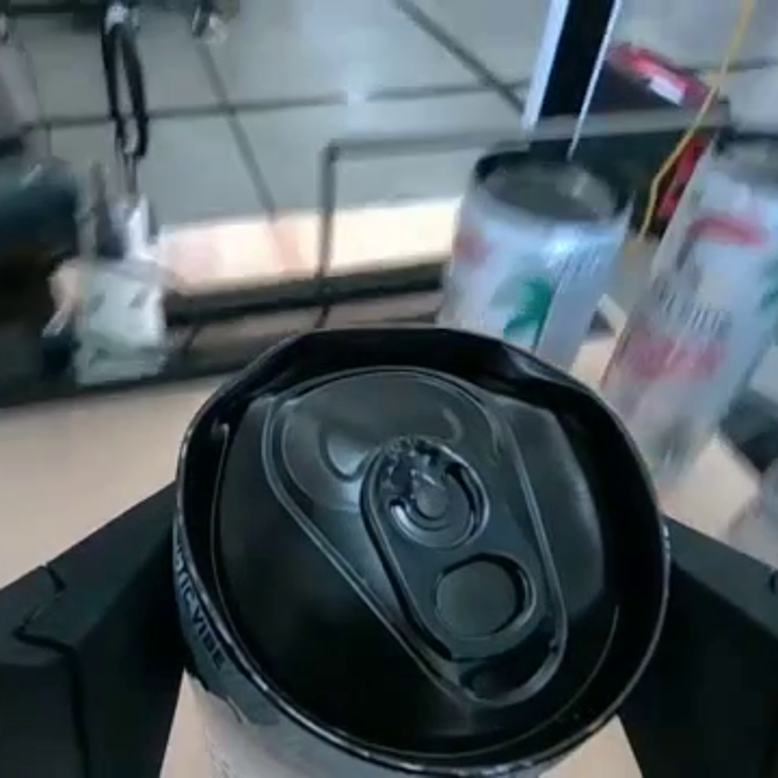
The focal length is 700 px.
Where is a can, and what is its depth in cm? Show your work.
Location: (776, 193)
Endpoints: (655, 264), (777, 329)
Size in the image = √((777 - 655)² + (329 - 264)²) = 138 px
Physical size ≈ 5.3 cm
Depth = focal length × physical size / size in the image = 700 × 5.3 / 138 = 26.9 cm
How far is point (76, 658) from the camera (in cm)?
6.1
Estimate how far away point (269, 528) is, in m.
0.080
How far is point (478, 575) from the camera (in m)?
0.079
